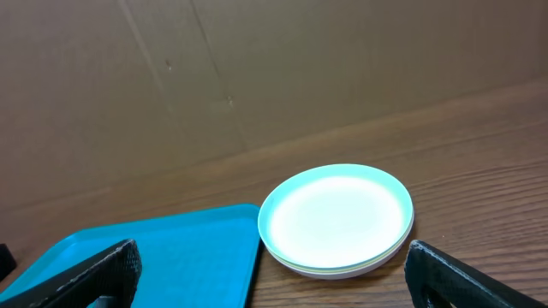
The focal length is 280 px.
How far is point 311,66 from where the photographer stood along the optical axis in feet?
1.83

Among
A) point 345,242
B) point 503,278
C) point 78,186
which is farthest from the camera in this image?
point 78,186

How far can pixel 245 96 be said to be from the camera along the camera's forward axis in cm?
60.0

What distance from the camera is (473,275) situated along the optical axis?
0.220ft

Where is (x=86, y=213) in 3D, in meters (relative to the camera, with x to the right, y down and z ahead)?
(-0.422, 0.138, 0.627)

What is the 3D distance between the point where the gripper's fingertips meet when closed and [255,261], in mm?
251

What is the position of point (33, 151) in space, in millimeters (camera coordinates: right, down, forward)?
(-623, -3, 721)

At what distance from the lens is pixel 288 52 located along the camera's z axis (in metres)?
0.55

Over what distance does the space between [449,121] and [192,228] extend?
0.48 meters

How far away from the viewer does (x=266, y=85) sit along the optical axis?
584mm

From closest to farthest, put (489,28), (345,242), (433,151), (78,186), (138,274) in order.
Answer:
1. (138,274)
2. (345,242)
3. (433,151)
4. (489,28)
5. (78,186)

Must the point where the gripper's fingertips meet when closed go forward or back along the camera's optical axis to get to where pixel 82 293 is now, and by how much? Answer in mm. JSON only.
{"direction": "back", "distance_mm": 27}

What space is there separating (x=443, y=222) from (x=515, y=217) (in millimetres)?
65

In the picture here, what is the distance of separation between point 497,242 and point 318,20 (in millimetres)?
441

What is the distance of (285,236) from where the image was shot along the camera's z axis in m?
0.35

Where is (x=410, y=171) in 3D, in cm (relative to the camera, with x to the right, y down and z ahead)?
(20.2, 2.7, 40.3)

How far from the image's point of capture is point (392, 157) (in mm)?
447

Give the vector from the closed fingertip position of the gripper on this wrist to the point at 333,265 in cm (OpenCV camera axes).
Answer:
(6.6, 8.5, 19.9)

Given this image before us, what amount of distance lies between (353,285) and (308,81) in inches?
16.06

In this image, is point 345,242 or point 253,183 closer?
point 345,242

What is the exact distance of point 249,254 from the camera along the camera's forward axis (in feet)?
1.16

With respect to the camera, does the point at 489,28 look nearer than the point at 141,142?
Yes

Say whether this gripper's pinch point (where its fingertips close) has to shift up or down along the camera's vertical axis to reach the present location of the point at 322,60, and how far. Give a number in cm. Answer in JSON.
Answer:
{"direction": "up", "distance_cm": 21.9}

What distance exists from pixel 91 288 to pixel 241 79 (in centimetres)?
54.9

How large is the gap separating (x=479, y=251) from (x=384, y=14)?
0.42 metres

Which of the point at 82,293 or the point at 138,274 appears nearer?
the point at 82,293

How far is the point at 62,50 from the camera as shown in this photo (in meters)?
0.60
